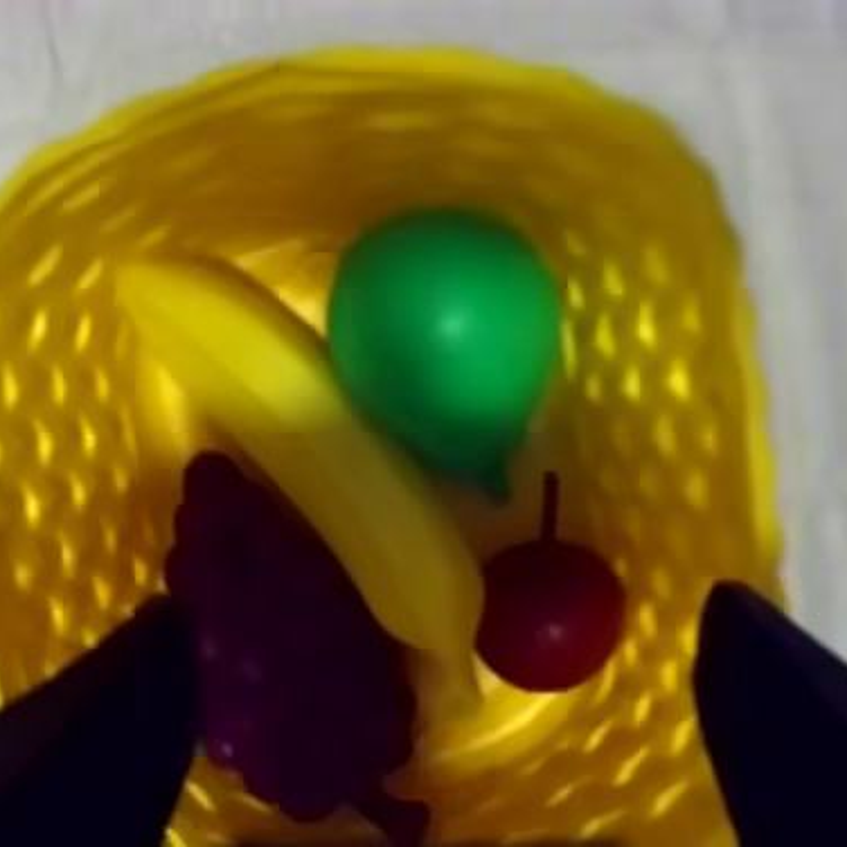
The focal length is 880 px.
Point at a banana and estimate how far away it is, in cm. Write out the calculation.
Position in the image: (298, 451)
Opposite edges: (161, 260), (475, 623)
Apparent size = sqrt((475 - 161)^2 + (623 - 260)^2) = 480 px
Physical size: about 13.4 cm
Distance = focal length * physical size / apparent size = 880 * 13.4 / 480 = 24.6 cm
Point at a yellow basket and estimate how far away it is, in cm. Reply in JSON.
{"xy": [697, 406], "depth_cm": 21.3}
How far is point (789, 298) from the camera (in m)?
0.287
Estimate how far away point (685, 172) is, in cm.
18.0
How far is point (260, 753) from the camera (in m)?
0.223
